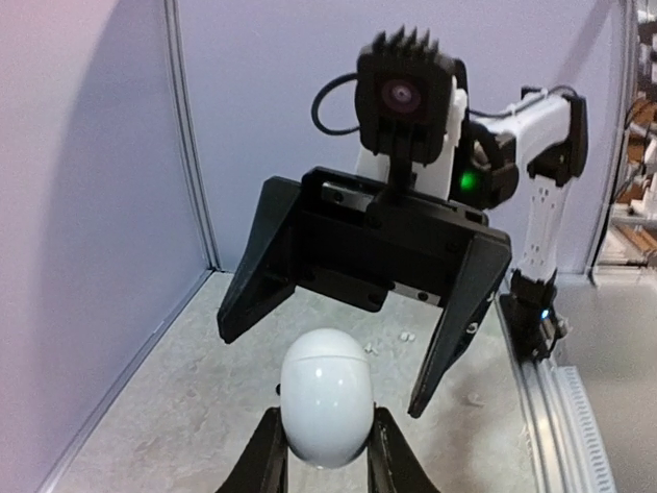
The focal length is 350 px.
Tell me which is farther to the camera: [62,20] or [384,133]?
[62,20]

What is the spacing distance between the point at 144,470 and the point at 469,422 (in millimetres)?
503

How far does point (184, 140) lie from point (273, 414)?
2.789 ft

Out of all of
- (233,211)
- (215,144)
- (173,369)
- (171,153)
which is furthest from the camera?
(233,211)

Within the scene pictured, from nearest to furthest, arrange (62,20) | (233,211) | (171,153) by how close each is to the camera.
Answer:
(62,20)
(171,153)
(233,211)

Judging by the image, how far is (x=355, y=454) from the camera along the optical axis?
80 millimetres

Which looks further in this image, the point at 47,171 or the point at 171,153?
the point at 171,153

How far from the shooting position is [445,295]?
18.7cm

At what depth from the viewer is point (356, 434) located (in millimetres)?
78

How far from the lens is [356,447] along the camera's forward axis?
0.078 metres

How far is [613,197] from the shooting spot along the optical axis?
0.650 meters

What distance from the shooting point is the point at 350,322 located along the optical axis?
711 mm

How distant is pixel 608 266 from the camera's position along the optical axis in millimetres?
785

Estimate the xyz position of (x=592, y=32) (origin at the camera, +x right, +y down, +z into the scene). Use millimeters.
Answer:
(564, -450, 511)

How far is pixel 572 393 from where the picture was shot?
0.476 metres

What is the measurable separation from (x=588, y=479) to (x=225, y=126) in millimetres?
987

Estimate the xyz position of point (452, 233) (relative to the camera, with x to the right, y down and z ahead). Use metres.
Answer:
(0.057, -0.006, 0.157)

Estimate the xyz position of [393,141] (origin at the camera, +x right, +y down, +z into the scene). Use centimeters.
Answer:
(2.9, -4.7, 15.3)

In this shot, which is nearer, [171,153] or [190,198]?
[171,153]

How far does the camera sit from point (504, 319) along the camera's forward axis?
2.189 ft

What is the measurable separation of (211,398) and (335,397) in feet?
1.833

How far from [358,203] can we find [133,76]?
67.7cm

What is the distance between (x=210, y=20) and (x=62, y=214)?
1.747ft
